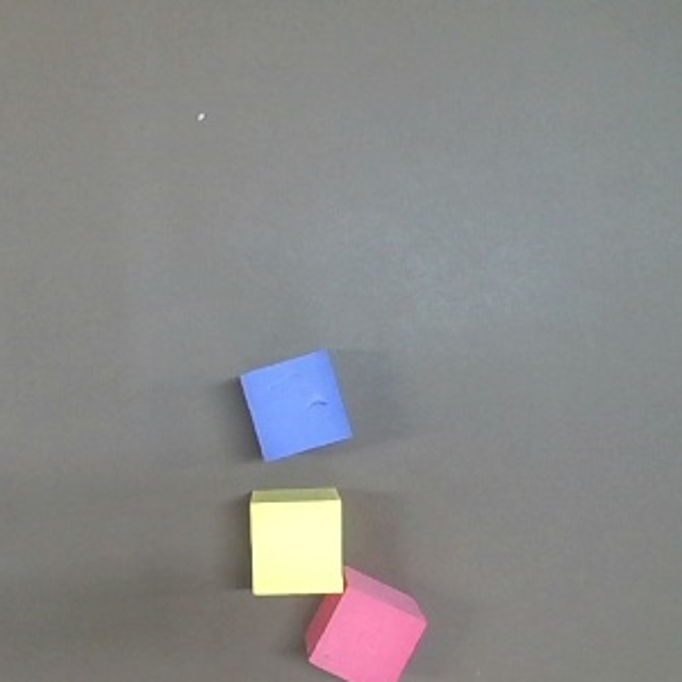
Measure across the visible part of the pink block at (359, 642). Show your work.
Physical size ~ 6.8 cm
Edges: (343, 676), (387, 587)
Size in pixels = sqrt((387 - 343)**2 + (676 - 587)**2) = 99 px
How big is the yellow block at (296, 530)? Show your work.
Physical size ~ 6.8 cm
Edges: (296, 489), (296, 592)
Size in pixels = 592 - 489 = 103 px
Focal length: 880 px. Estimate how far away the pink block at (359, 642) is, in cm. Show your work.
Depth = focal length * physical size / size in pixels = 880 * 6.8 / 99 = 60.4 cm
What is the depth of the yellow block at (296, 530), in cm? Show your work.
Depth = focal length * physical size / size in pixels = 880 * 6.8 / 103 = 58.1 cm
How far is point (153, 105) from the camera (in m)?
0.617
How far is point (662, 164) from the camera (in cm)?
60.2
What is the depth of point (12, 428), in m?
0.642
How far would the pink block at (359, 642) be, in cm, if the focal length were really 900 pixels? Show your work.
Depth = focal length * physical size / size in pixels = 900 * 6.8 / 99 = 61.8 cm
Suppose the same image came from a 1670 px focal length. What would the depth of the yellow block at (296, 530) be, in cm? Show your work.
Depth = focal length * physical size / size in pixels = 1670 * 6.8 / 103 = 110.3 cm
